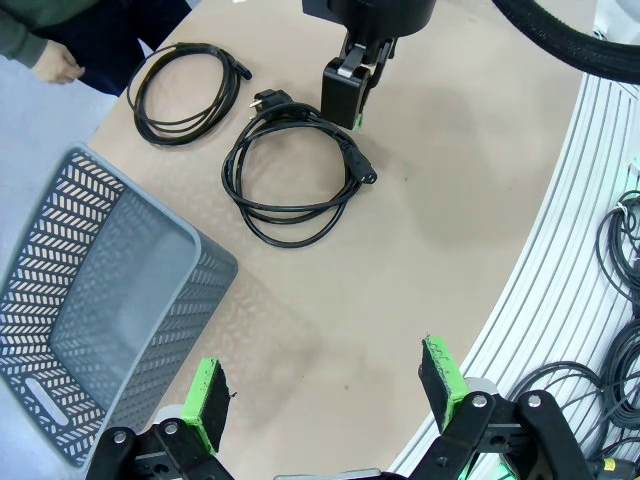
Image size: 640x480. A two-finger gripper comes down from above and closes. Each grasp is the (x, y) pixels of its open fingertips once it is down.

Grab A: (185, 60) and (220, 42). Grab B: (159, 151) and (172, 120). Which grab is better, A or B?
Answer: B

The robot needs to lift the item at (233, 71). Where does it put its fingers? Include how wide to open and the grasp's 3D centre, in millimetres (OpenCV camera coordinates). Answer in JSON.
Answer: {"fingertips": [[210, 99], [238, 108]], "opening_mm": 44, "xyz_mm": [-116, -189, 441]}

